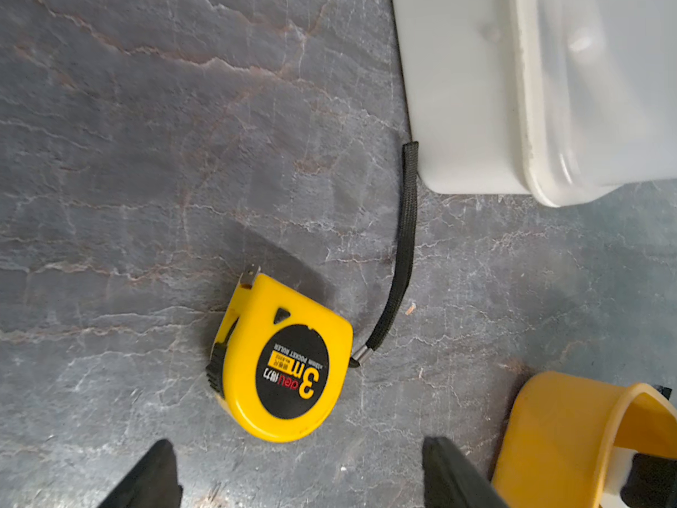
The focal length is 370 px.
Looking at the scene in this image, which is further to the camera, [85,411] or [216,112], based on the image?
[216,112]

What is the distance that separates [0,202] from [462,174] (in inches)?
7.51

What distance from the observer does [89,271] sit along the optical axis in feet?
0.401

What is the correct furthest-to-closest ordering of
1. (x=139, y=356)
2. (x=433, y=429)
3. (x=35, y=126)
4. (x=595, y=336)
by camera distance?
(x=595, y=336)
(x=433, y=429)
(x=139, y=356)
(x=35, y=126)

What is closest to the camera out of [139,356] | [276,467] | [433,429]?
[139,356]

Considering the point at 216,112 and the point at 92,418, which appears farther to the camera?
the point at 216,112

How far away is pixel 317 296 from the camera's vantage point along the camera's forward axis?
0.602 feet

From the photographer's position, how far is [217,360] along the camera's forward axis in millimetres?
136

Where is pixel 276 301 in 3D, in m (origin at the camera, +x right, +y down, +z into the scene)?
(-0.024, 0.017, 0.141)

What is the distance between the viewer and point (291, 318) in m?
0.145

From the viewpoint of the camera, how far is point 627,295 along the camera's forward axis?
1.400ft

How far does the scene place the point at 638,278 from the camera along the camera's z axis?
44.3 centimetres

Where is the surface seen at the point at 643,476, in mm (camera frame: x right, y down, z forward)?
(175, 121, 239)

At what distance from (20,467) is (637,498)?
30.6cm

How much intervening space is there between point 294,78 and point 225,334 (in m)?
0.111

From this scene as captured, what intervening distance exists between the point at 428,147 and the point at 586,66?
7.4 cm

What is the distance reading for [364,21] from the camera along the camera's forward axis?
19.0cm

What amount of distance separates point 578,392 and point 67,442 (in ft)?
0.982

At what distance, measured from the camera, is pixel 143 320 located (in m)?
0.134

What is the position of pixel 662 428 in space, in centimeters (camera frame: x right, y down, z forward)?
(25.3, 12.9, 32.7)

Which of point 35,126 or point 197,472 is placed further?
point 197,472

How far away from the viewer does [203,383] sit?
15.0cm

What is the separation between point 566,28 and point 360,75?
0.086 meters
